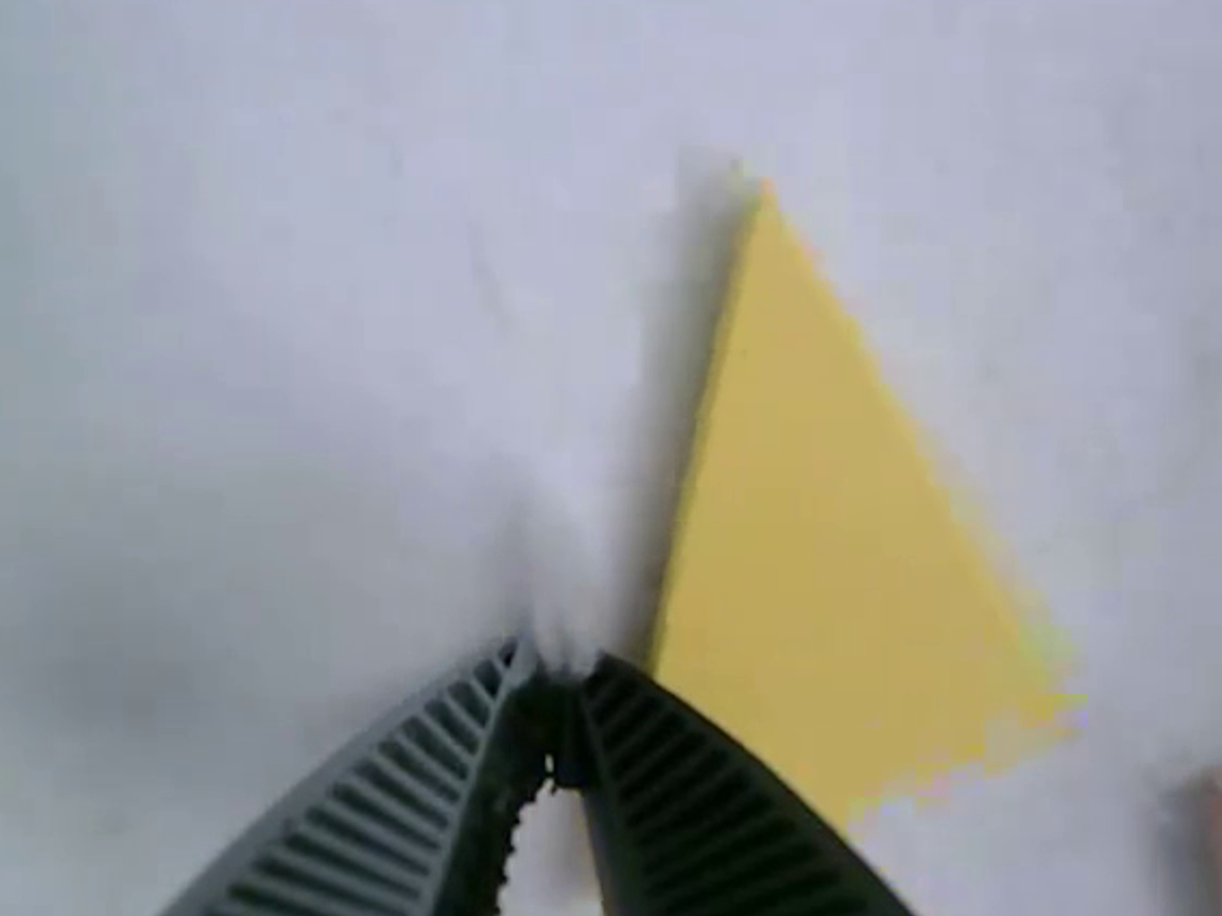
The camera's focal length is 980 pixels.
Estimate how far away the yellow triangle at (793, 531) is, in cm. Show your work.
Actual size ≈ 3.6 cm
Edges: (662, 608), (921, 458)
Apparent size = √((921 − 662)² + (608 − 458)²) = 299 px
Depth = focal length × actual size ÷ apparent size = 980 × 3.6 ÷ 299 = 11.8 cm
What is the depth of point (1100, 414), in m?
0.11
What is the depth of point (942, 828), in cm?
13.6
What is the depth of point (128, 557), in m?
0.12
